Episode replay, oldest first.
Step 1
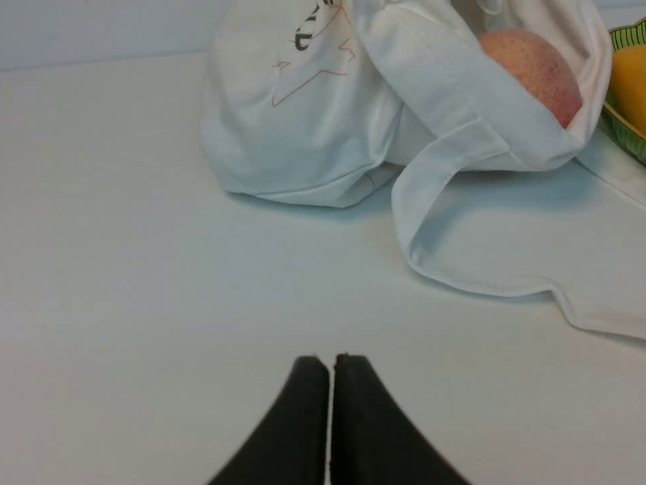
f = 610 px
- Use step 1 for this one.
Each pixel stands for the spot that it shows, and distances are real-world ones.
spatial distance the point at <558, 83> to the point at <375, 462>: 31 cm
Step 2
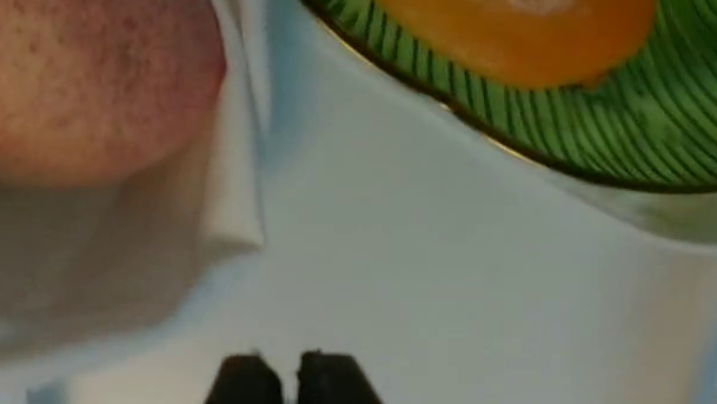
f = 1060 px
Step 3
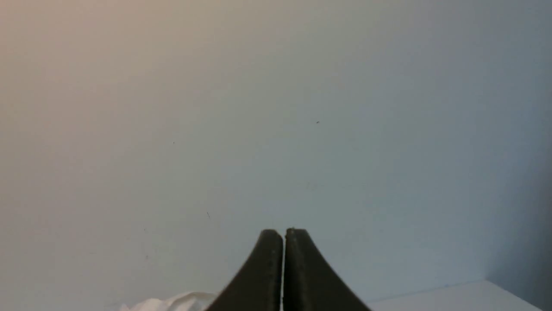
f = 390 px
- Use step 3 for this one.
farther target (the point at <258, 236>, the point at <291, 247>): The point at <258, 236>
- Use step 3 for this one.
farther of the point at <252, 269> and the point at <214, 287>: The point at <214, 287>
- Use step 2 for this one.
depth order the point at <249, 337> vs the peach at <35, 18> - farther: The point at <249, 337>
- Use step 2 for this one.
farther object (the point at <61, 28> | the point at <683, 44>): The point at <683, 44>
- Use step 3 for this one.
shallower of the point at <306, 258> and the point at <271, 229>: The point at <306, 258>
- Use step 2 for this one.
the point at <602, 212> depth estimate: 29 cm
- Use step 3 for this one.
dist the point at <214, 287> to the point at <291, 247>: 77 cm
